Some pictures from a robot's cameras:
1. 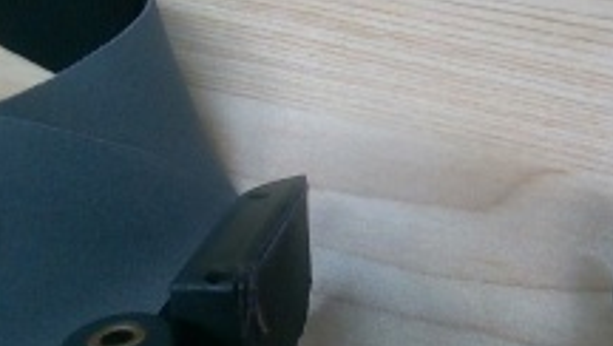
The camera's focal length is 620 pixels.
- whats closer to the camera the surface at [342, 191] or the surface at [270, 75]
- the surface at [342, 191]
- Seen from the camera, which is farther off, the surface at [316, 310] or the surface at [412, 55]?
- the surface at [412, 55]
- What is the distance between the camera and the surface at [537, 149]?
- about 4.8 inches
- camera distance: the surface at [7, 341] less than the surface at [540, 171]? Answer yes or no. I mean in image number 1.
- yes
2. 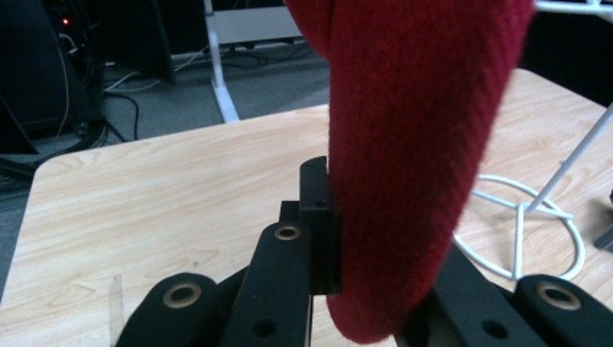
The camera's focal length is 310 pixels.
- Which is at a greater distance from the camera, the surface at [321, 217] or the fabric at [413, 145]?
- the surface at [321, 217]
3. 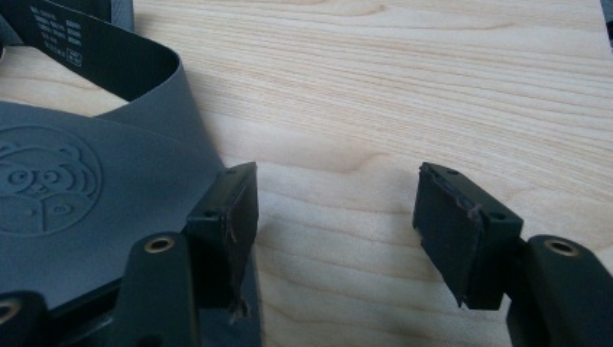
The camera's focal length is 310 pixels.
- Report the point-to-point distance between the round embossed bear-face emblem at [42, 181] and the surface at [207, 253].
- about 1.7 inches
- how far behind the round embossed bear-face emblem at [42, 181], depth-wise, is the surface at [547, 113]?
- about 2.5 inches
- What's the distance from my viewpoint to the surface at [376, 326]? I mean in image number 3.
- about 3.8 inches
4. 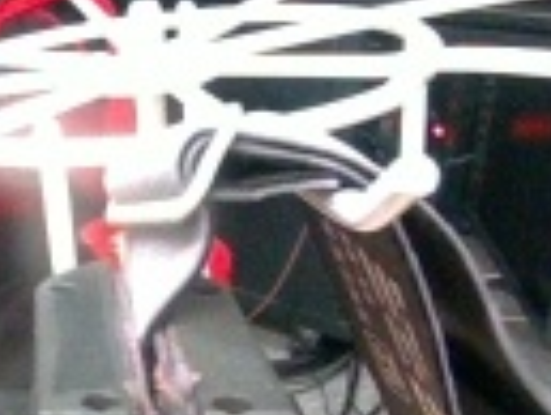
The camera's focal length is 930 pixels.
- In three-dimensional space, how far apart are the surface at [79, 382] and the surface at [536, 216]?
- about 71.5 inches
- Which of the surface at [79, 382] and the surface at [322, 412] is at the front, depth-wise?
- the surface at [79, 382]
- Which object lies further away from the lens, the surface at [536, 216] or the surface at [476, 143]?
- the surface at [476, 143]
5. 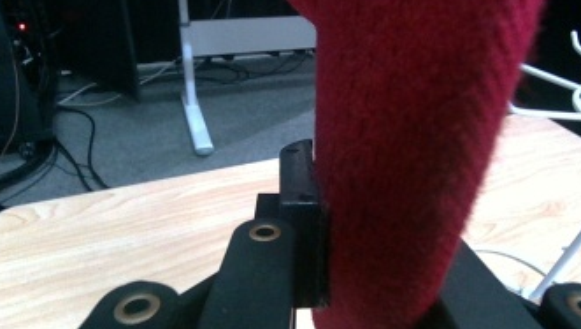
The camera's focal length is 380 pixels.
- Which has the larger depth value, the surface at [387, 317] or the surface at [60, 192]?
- the surface at [60, 192]
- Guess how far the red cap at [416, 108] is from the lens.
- about 2.0 inches
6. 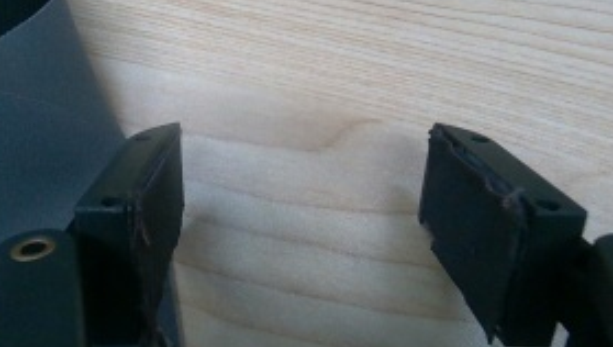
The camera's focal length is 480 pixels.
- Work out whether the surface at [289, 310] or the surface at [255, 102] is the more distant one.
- the surface at [255, 102]
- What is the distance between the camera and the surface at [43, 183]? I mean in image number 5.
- about 50.3 inches
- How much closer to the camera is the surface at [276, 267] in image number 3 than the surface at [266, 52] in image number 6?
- 1.2 inches
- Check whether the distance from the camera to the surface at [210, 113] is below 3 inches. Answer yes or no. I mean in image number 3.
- no
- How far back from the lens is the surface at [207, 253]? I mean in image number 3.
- about 2.7 inches
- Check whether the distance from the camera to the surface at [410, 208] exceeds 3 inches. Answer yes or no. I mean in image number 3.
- yes
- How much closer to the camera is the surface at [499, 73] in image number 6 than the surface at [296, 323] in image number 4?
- 67.2 inches
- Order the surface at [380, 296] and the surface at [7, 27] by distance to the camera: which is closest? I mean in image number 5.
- the surface at [380, 296]
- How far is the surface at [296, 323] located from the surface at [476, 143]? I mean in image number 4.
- about 22.8 inches
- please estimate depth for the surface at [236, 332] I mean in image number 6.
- about 4.0 inches
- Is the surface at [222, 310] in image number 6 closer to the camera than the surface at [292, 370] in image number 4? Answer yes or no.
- yes
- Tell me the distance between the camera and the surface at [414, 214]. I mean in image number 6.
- about 4.6 inches
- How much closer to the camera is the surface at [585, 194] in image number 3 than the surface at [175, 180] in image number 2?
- 8.8 inches
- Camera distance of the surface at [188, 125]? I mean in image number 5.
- about 62.6 inches
